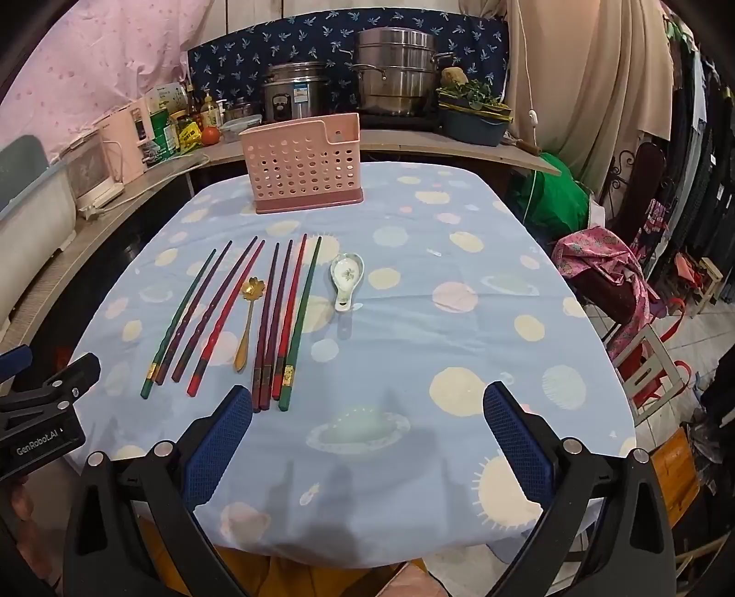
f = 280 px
What is the depth value of pixel (551, 439)?
69 mm.
how far between pixel (461, 368) and pixel (472, 523)
129 mm.
Tell me the distance from the viewpoint to pixel (222, 522).
138 mm.
If you measured straight from pixel (479, 469) to pixel (551, 439) with a ruler, what would you get?
127 mm.
Distance from camera: which is greater, pixel (461, 368) or pixel (479, 469)?
Pixel (461, 368).
Tell me the distance from the viewpoint to pixel (472, 523).
142 mm.
Give the depth of pixel (217, 400) relative to the camera.
210 mm.
How far from the camera would you say pixel (438, 314) is?
272 mm.
